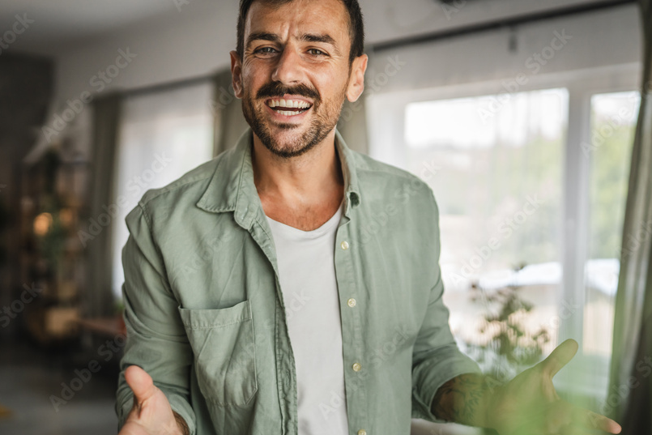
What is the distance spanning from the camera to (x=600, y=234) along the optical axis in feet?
8.72

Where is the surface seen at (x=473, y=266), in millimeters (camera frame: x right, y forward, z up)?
(737, 2961, -244)

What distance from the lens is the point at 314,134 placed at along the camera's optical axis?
1090 mm

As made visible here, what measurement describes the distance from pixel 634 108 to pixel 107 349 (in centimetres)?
426

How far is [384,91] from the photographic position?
10.9 feet

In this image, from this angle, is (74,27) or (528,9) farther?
(74,27)

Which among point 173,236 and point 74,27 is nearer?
point 173,236

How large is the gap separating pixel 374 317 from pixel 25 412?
3.75 meters

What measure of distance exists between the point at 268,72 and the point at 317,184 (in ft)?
0.81

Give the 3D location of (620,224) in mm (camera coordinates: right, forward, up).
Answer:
(1274, 2598, -33)

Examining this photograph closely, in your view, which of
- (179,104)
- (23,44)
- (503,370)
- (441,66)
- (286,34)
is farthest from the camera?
(23,44)

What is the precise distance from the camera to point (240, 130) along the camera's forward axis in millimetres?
3936

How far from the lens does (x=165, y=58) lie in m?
4.58

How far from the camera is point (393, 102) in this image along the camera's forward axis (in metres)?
3.36

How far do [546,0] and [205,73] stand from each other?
2404 mm

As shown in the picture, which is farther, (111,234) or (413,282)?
(111,234)

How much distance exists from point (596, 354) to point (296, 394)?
203cm

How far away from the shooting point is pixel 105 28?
4908mm

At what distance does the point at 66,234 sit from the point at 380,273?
4.97 meters

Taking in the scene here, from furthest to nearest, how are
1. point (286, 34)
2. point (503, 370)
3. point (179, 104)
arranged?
point (179, 104)
point (503, 370)
point (286, 34)

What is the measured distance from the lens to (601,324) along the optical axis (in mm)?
2614

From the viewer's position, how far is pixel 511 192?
2.88 m

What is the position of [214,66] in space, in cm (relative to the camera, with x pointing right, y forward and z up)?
(-80, 418, 108)
